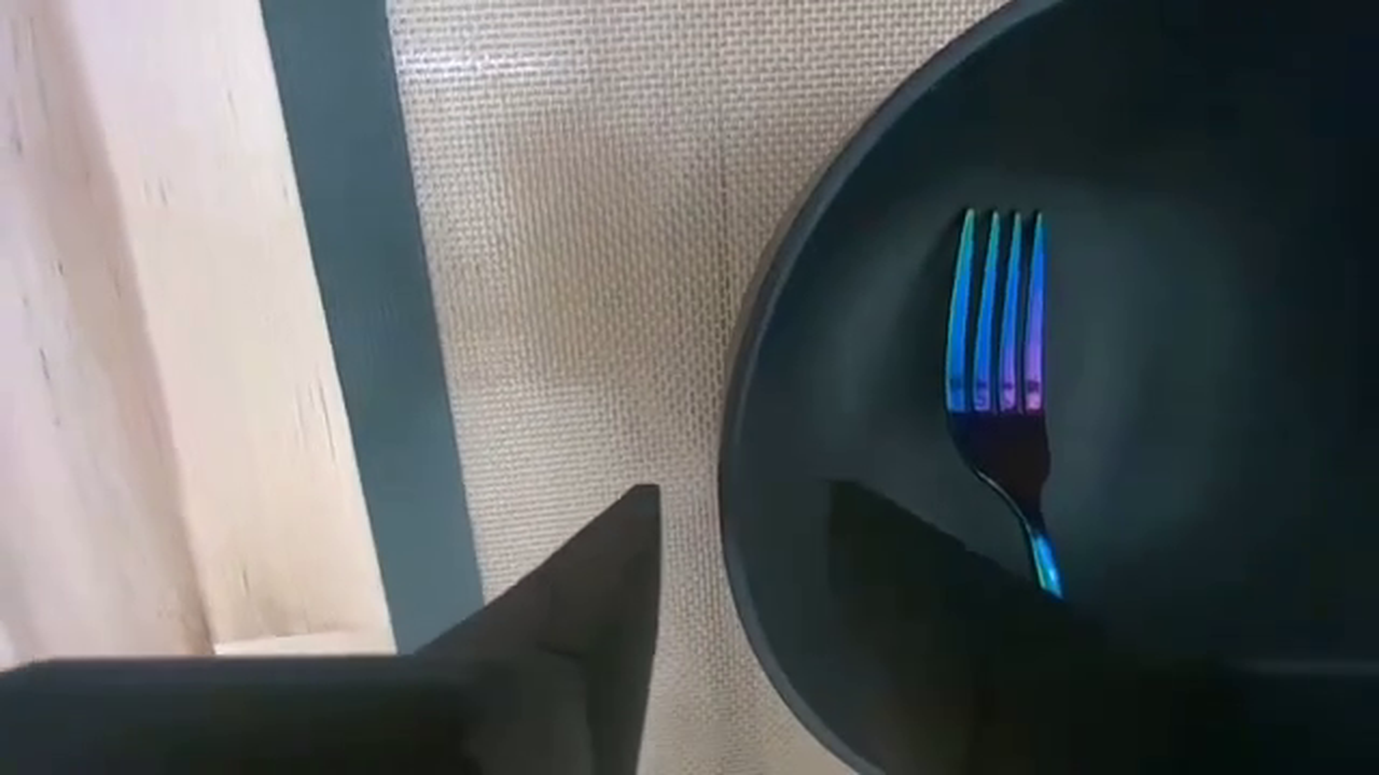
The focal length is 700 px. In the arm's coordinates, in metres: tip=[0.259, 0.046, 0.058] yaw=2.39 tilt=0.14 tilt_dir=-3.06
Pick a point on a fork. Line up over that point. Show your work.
Fork: pixel (996, 302)
Going straight down, the gripper lands at: (740, 486)
Offset right in the picture ~ 0.060 m
Offset up in the picture ~ 0.027 m
Picture right, in the arm's axes = (cos(yaw), sin(yaw)) = (cos(2.39), sin(2.39)) = (-0.731, 0.683)
Picture up, in the arm's axes = (-sin(yaw), cos(yaw)) = (-0.683, -0.731)
Move = offset right * picture right + offset up * picture up = 0.060 * (-0.731, 0.683) + 0.027 * (-0.683, -0.731) = (-0.062, 0.021) m
Goal = tip + move = (0.259, 0.046) + (-0.062, 0.021) = (0.197, 0.067) m
Length of the move = sqrt((-0.062)**2 + 0.021**2) = 0.065 m
Already lined up (within 0.02 m)? 0.065 >= 0.02, so no
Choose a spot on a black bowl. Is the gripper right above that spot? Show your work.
Black bowl: pixel (1207, 323)
Going straight down, the gripper lands at: (740, 486)
Offset right in the picture ~ 0.110 m
Offset up in the picture ~ 0.022 m
Picture right, in the arm's axes = (cos(yaw), sin(yaw)) = (cos(2.39), sin(2.39)) = (-0.731, 0.683)
Picture up, in the arm's axes = (-sin(yaw), cos(yaw)) = (-0.683, -0.731)
Move = offset right * picture right + offset up * picture up = 0.110 * (-0.731, 0.683) + 0.022 * (-0.683, -0.731) = (-0.095, 0.059) m
Goal = tip + move = (0.259, 0.046) + (-0.095, 0.059) = (0.164, 0.105) m
Length of the move = sqrt((-0.095)**2 + 0.059**2) = 0.112 m
Lined up (within 0.02 m)? 0.112 >= 0.02, so no
